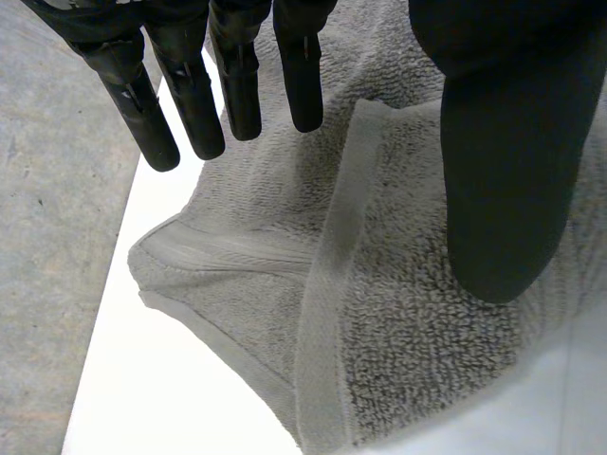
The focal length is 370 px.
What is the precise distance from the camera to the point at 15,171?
0.46 m

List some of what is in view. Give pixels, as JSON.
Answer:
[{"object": "flat woven hem band", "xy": [327, 284]}]

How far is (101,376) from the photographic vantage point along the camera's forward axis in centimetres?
44.8

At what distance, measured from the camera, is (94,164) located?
0.51m

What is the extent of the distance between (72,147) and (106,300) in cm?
21.1

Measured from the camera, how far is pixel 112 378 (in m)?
0.42

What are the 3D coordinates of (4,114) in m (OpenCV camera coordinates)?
(-0.364, -0.142, 0.448)

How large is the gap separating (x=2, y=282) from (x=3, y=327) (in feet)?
0.18

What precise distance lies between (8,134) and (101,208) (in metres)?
0.13

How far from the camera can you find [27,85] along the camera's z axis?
46.1cm

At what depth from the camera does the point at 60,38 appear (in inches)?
18.98

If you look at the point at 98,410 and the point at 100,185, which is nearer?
the point at 98,410

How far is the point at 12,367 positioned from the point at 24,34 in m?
0.41

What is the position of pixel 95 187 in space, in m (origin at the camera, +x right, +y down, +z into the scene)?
(-0.290, -0.060, 0.513)

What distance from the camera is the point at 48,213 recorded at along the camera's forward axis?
1.574ft

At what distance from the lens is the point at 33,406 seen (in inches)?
18.71
